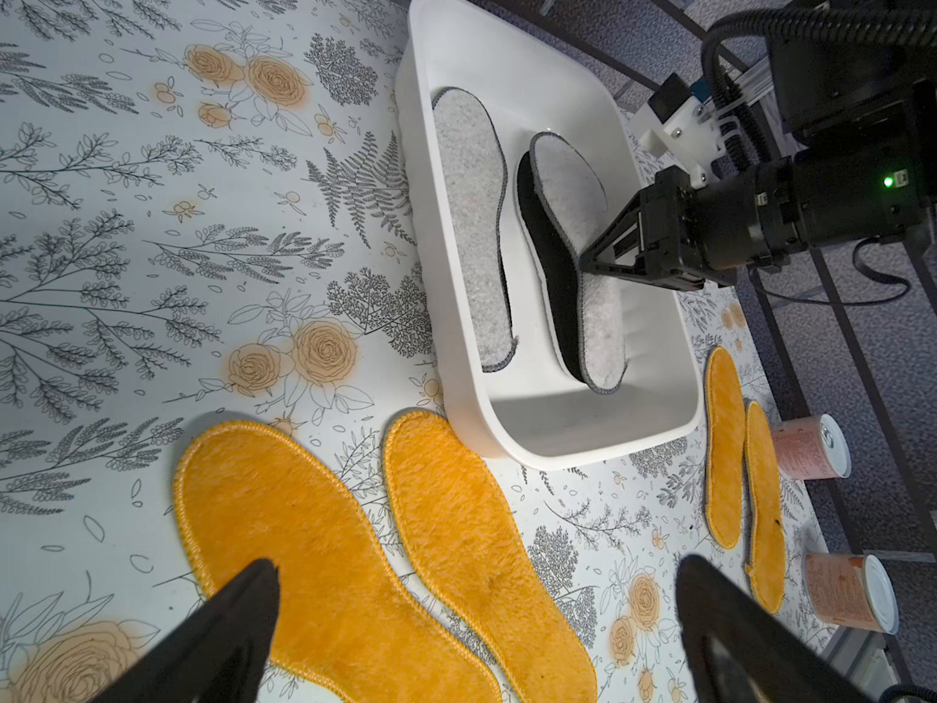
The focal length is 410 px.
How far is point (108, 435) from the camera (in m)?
0.195
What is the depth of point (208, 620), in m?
0.077
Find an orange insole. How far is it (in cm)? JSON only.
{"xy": [451, 510], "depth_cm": 27.7}
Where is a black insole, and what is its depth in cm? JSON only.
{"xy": [557, 262], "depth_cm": 38.0}
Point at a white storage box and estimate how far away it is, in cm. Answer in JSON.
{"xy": [524, 414], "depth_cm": 33.3}
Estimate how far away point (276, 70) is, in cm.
30.3
